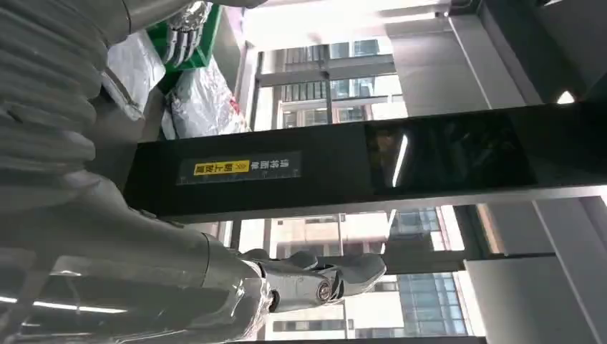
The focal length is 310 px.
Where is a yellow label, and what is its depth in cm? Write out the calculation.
Location: (222, 168)
Edges: (193, 169), (249, 166)
Size in pixels = sqrt((249 - 193)**2 + (169 - 166)**2) = 56 px
True size ~ 9.3 cm
Distance from the camera = focal length * true size / size in pixels = 310 * 9.3 / 56 = 51.5 cm
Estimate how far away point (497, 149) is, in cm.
45.1
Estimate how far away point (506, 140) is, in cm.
45.7
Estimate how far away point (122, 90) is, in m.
0.456
